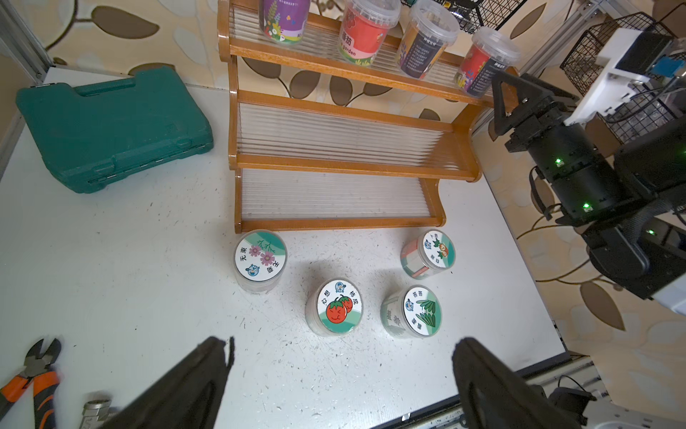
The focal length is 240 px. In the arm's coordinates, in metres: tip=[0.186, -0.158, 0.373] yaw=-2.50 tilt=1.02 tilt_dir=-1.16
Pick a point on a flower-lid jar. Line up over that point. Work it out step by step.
Flower-lid jar: pixel (260, 260)
Going straight down, the gripper lands at: (267, 357)
Offset right in the image ~ -0.035 m
Offset up in the image ~ 0.122 m
Image right, in the arm's axes = (cos(yaw), sin(yaw)) = (cos(-2.50), sin(-2.50)) = (-0.801, -0.598)
Image up, in the arm's axes = (-sin(yaw), cos(yaw)) = (0.598, -0.801)
Move = offset right * image right + offset up * image up = -0.035 * (-0.801, -0.598) + 0.122 * (0.598, -0.801) = (0.101, -0.077) m
New position = tip + move = (0.186, -0.158) + (0.101, -0.077) = (0.287, -0.235) m
Distance to move = sqrt(0.101**2 + (-0.077)**2) = 0.127 m
Already lined up (within 0.02 m)? 0.127 >= 0.02, so no
